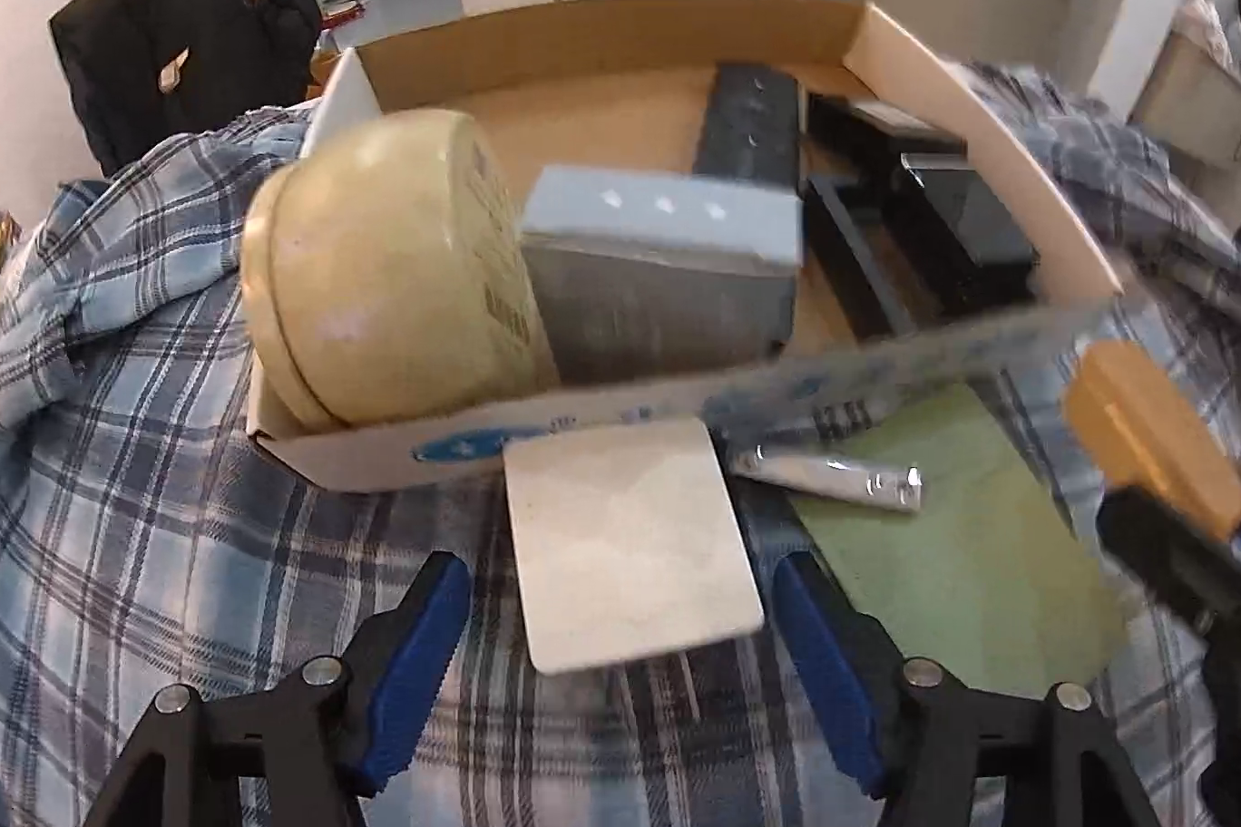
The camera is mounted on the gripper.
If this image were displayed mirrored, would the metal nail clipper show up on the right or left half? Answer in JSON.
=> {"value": "left"}
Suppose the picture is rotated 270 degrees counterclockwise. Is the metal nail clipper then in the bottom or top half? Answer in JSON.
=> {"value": "bottom"}
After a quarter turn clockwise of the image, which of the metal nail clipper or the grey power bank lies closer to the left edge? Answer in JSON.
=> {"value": "the metal nail clipper"}
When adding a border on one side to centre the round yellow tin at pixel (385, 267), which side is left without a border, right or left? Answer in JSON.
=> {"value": "right"}
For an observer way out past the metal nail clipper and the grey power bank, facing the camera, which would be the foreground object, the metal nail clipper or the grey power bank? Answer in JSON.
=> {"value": "the metal nail clipper"}
